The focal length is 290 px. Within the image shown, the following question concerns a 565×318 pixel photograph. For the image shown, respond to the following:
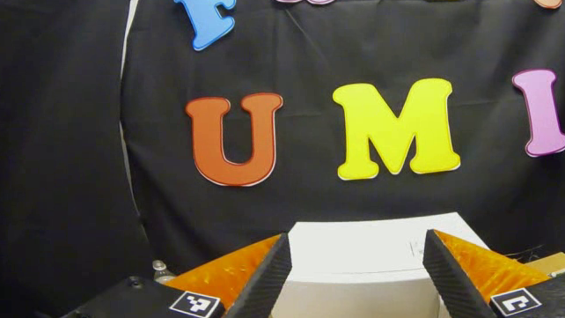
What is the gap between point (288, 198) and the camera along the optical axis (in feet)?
2.51

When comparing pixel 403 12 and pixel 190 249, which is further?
pixel 190 249

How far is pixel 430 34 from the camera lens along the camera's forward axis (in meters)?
0.63

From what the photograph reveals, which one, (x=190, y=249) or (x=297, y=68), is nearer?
(x=297, y=68)

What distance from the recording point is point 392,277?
360 millimetres

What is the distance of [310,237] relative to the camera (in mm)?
557

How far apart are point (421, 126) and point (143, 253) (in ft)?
3.26

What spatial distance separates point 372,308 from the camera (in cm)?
37.3

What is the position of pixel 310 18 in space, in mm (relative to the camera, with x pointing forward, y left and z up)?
(711, -60, 449)

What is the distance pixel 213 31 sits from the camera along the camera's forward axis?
2.553 feet

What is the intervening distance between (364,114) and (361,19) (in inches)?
12.31

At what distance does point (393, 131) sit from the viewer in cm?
68.8

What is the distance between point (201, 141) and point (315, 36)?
0.47 metres

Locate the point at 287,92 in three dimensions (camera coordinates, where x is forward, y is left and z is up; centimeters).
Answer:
(75.0, -0.9, 20.2)

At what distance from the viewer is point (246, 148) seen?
0.78 m

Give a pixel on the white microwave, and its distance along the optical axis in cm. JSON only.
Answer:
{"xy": [363, 286], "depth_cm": 36.9}

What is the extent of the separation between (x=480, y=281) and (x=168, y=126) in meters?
0.88
